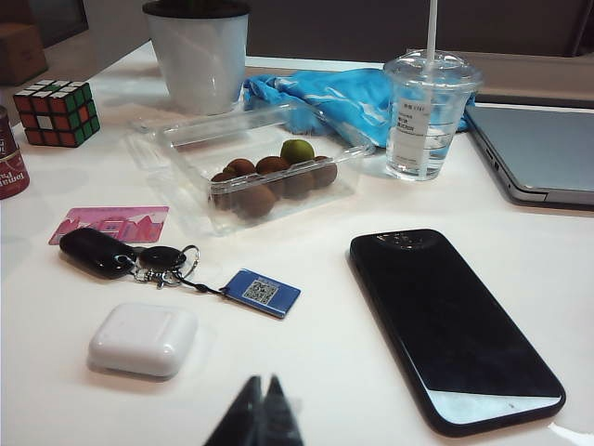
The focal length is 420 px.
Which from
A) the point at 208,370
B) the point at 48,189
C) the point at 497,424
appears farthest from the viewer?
the point at 48,189

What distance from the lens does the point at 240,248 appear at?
13.42 inches

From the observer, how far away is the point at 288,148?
427 millimetres

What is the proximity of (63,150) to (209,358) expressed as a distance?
343mm

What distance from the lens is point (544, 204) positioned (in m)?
0.415

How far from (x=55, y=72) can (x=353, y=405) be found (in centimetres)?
327.7

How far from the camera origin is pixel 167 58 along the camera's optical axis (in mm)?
526

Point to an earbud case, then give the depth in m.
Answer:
(144, 338), 0.240 m

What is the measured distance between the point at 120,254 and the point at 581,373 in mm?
315

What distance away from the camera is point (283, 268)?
32.2 centimetres

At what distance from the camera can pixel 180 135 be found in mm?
466

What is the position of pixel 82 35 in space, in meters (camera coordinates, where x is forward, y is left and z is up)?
(3.556, 1.873, 1.583)

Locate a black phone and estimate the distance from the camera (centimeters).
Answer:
(455, 330), 26.7 centimeters

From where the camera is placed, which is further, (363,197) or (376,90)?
(376,90)

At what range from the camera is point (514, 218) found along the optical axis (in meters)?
0.392

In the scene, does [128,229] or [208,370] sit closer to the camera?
[208,370]

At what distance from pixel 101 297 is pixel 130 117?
13.27 inches

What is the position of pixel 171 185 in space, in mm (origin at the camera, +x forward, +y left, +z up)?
(417, 132, 38)

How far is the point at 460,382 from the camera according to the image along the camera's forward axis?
23.7cm
